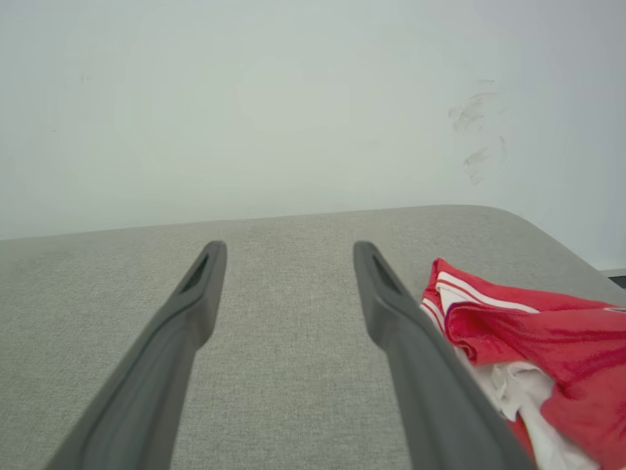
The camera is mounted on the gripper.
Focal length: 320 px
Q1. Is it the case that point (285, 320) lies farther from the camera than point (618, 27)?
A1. no

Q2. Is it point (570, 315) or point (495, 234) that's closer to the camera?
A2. point (570, 315)

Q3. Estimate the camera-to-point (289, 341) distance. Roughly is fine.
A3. ~27 centimeters

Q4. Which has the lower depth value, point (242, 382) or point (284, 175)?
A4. point (242, 382)

